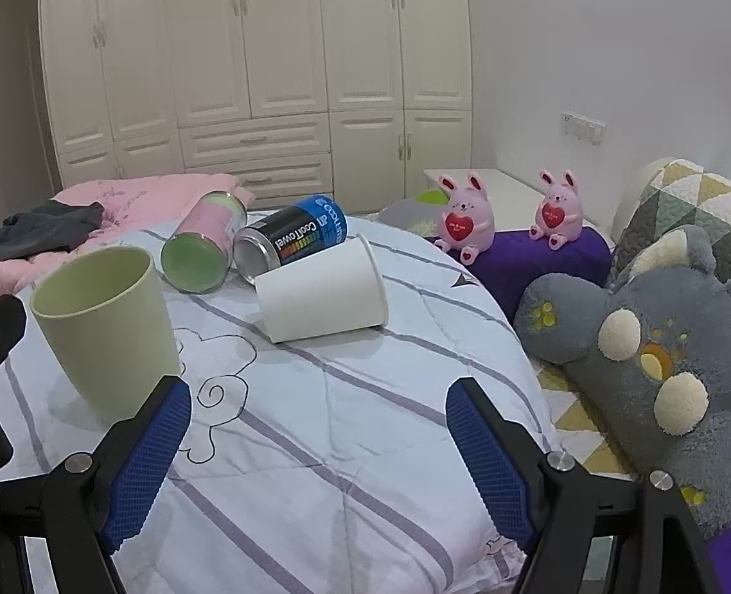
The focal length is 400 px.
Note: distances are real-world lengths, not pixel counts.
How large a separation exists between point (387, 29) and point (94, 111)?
1627 mm

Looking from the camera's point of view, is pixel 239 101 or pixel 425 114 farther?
pixel 425 114

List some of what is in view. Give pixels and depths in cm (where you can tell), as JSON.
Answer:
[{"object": "grey plush toy", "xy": [664, 360]}, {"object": "cloth", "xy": [324, 481], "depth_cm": 19.1}, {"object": "dark can", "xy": [292, 238], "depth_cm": 35.4}, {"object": "white paper cup", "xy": [320, 299], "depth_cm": 27.3}, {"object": "pink-green can", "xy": [202, 243], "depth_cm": 34.0}]

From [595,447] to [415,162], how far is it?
1808 millimetres

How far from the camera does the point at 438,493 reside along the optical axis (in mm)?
186

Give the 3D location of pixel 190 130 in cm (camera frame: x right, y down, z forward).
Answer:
(-88.9, -86.3, 177.8)

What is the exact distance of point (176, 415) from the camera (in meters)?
0.096

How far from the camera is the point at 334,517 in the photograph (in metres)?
0.173

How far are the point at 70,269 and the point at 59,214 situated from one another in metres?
1.140

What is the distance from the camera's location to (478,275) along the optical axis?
2.423ft

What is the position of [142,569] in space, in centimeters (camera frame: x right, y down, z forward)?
(-9.9, 13.2, 13.2)

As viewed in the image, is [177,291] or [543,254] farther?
[543,254]

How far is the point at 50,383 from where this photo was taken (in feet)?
0.766

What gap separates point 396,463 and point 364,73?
2.004 meters

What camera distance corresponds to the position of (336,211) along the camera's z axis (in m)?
0.405

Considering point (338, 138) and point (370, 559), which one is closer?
point (370, 559)

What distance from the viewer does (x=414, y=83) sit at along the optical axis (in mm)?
1852

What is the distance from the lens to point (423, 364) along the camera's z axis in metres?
0.270
